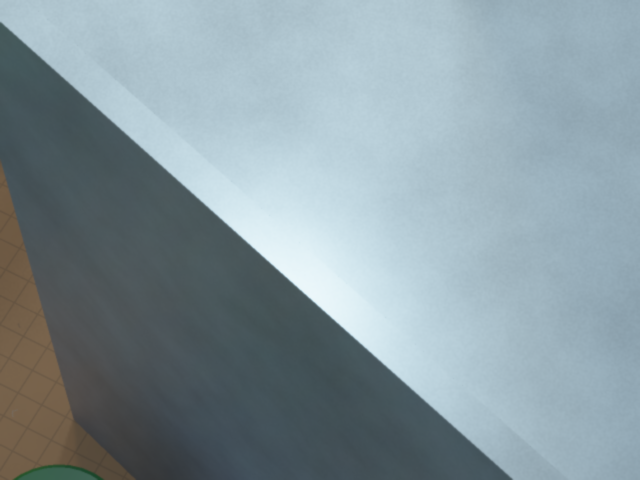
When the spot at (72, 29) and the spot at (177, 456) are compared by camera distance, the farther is the spot at (177, 456).
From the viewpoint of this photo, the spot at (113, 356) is 83 cm away.
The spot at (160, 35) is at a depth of 64 cm.
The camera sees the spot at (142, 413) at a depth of 86 cm.
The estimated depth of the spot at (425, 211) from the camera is 62 cm.
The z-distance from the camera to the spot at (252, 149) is 63 cm.
